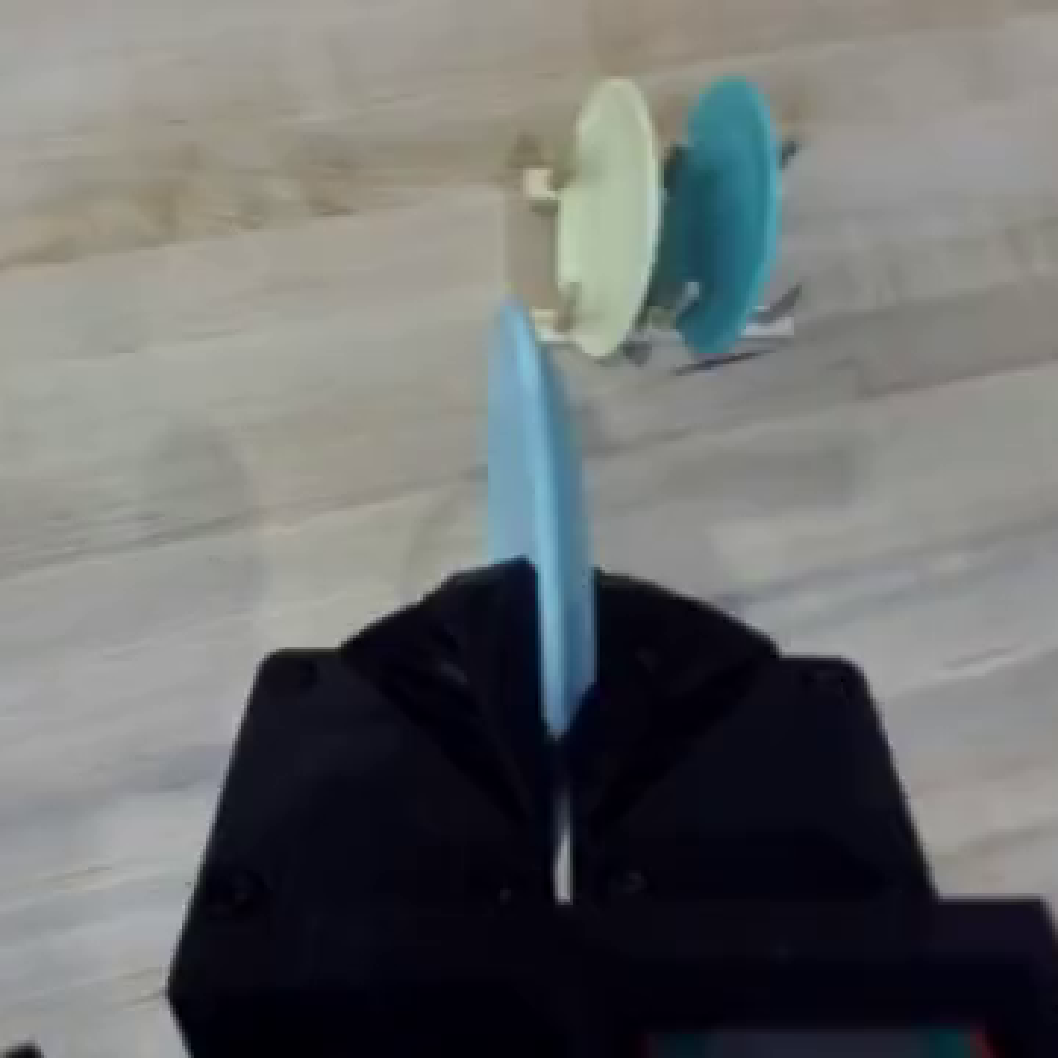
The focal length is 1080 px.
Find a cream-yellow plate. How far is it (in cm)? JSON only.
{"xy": [609, 192], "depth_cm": 44.6}
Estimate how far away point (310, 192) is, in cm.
50.9
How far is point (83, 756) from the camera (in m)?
0.483
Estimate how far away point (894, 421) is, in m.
0.536
